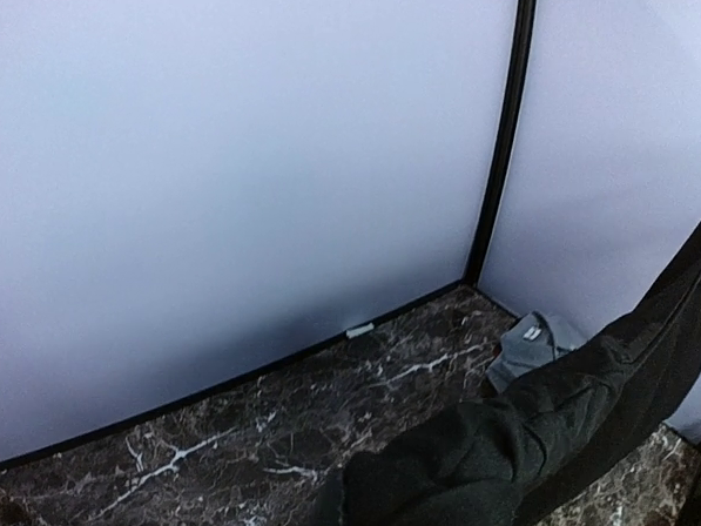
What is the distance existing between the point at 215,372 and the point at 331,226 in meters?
0.33

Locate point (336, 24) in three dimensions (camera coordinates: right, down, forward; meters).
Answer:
(-0.018, -0.336, 0.499)

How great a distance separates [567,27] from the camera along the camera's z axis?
64.3 cm

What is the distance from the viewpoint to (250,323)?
665 millimetres

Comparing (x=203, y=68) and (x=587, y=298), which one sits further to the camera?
(x=587, y=298)

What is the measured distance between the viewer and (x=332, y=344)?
0.80m

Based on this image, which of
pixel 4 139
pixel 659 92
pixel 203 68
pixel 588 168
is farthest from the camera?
pixel 588 168

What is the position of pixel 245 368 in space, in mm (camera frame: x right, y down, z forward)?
(-191, 193, 706)

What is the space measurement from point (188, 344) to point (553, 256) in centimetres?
77.6

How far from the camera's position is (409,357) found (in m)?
0.76

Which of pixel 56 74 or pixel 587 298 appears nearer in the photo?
pixel 56 74

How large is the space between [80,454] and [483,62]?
1016 millimetres

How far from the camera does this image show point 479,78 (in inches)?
28.60

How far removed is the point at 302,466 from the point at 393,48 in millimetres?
657

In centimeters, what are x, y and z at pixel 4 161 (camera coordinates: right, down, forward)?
(-38.4, -11.5, 32.2)

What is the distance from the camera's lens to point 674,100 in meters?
0.52

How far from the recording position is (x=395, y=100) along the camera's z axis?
24.77 inches

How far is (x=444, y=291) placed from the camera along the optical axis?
978 millimetres

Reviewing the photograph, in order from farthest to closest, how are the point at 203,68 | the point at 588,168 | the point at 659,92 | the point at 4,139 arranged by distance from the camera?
the point at 588,168
the point at 659,92
the point at 203,68
the point at 4,139

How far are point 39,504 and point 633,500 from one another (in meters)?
0.94

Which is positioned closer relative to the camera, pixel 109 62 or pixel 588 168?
pixel 109 62

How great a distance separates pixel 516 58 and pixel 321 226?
566 millimetres

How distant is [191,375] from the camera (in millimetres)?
633
